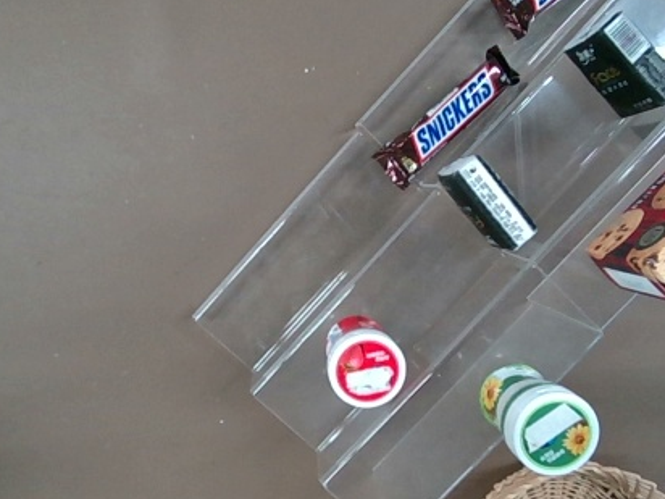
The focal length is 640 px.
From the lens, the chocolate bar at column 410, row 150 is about 510 mm away.
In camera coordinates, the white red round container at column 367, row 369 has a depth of 393 mm.
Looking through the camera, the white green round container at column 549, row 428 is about 366 mm away.
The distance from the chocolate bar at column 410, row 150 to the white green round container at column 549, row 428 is 246 mm.
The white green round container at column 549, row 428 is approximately 49 mm in width.
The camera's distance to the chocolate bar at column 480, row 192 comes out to 420 mm.
